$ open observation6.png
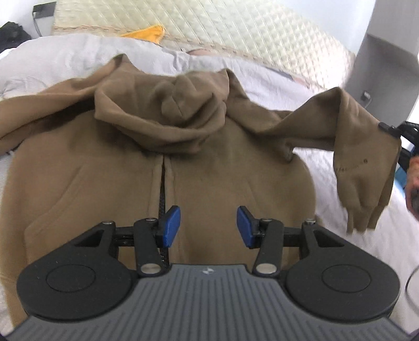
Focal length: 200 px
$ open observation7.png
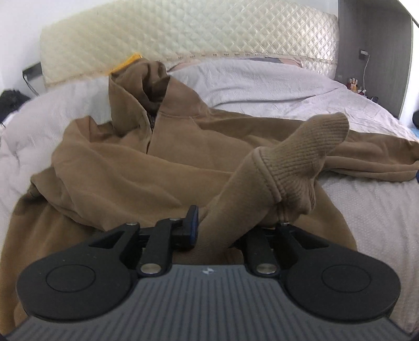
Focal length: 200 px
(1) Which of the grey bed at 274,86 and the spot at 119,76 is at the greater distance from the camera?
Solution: The grey bed at 274,86.
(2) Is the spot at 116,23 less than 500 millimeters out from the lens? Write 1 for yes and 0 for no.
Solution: 0
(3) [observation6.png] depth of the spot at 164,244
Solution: About 90 millimeters.
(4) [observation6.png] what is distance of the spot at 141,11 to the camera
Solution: About 646 millimeters.
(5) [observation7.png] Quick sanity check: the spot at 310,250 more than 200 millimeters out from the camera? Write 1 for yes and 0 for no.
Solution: 0
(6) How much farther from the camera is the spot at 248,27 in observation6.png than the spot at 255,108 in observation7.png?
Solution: 222 millimeters.
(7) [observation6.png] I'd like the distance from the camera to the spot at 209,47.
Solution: About 837 millimeters.
